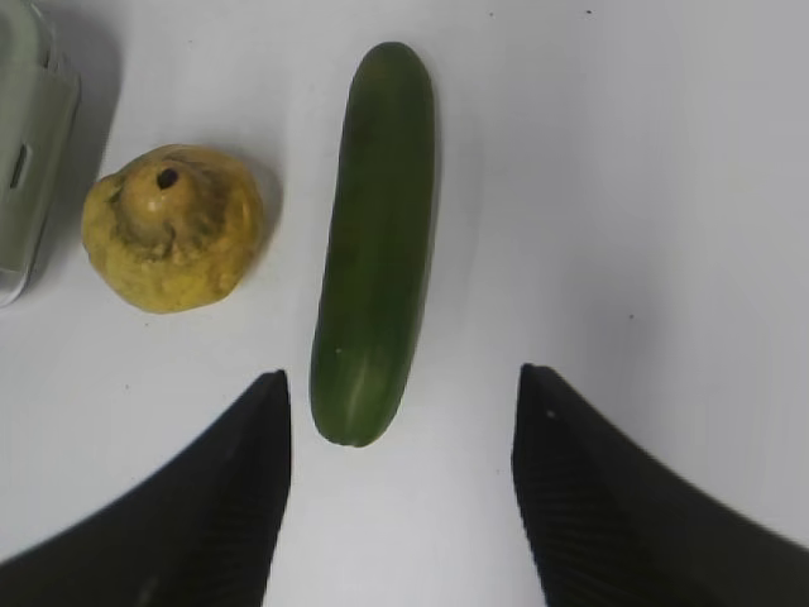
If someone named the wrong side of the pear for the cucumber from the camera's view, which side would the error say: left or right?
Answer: left
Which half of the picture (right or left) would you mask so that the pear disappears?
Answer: left
